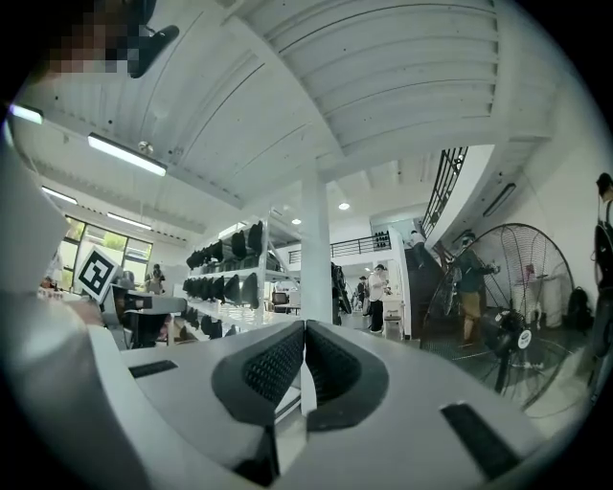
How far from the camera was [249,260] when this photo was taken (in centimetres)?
133.8

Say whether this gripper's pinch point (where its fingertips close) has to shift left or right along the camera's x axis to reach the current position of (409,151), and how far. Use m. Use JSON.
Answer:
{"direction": "right", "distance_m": 1.140}

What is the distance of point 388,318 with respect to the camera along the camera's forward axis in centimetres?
250.9

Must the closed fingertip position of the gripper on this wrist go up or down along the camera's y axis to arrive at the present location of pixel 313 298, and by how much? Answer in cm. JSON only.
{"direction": "down", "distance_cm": 41.6}

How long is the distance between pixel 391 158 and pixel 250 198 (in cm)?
218.3

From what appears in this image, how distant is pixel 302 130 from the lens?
1339mm

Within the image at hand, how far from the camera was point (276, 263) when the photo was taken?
144.5 cm

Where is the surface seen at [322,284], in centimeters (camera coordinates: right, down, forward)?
(14.2, 35.5, 127.4)

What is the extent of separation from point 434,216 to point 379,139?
16.142ft

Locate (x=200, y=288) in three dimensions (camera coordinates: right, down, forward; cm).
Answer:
(-127.2, 51.5, 146.2)

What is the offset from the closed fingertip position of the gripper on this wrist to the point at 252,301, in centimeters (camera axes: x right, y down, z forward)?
(-37.7, 34.6, 83.9)

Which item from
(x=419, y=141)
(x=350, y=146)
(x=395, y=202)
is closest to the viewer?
(x=419, y=141)

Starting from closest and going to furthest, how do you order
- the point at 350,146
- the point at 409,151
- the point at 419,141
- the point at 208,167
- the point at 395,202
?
the point at 419,141 < the point at 409,151 < the point at 350,146 < the point at 208,167 < the point at 395,202

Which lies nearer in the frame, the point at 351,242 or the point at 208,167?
the point at 208,167

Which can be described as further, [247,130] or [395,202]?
[395,202]

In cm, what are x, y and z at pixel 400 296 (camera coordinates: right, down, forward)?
(222.3, 119.3, 294.0)

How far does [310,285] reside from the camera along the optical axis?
1289 millimetres

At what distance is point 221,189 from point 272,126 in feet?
4.683

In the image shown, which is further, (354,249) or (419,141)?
(354,249)

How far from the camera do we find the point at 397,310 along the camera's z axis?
8.790ft

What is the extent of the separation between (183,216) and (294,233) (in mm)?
3176

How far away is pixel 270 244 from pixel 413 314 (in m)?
2.913

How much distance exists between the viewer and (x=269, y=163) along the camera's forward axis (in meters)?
1.768

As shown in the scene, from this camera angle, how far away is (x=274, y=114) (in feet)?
3.735

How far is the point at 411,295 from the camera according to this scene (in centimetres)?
236.7

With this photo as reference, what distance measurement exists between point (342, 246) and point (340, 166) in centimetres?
658.9

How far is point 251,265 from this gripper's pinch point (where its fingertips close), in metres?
1.316
